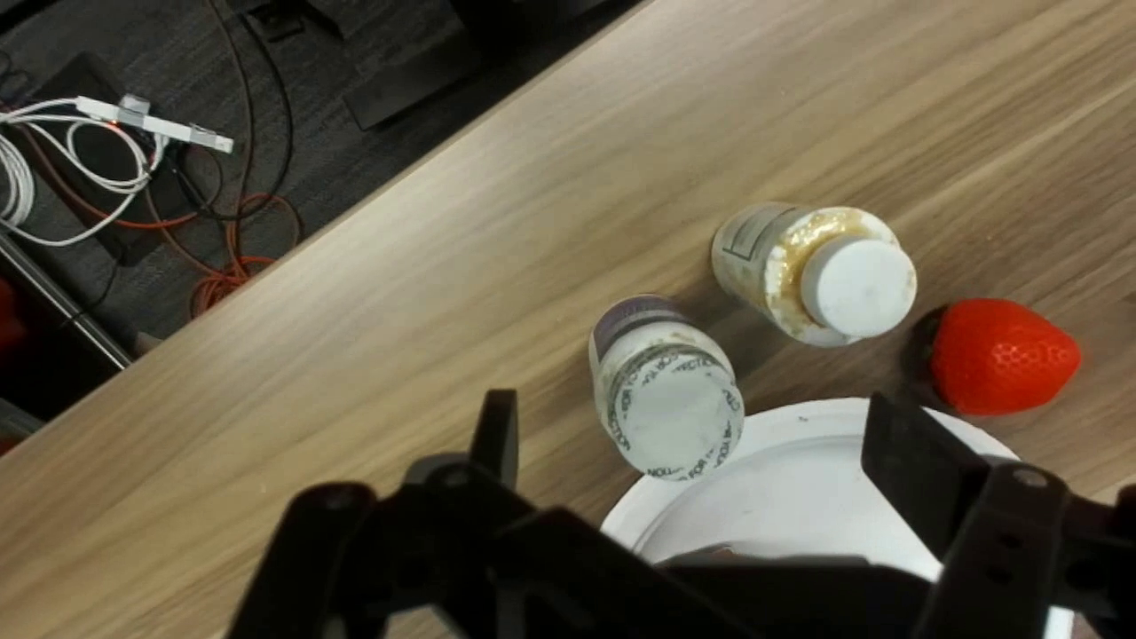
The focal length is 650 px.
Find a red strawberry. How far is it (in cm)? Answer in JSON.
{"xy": [1003, 356], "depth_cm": 23.2}
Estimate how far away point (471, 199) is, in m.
0.26
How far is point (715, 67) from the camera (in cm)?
24.9
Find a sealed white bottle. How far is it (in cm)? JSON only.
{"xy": [666, 385], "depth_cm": 18.9}
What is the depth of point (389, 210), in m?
0.26
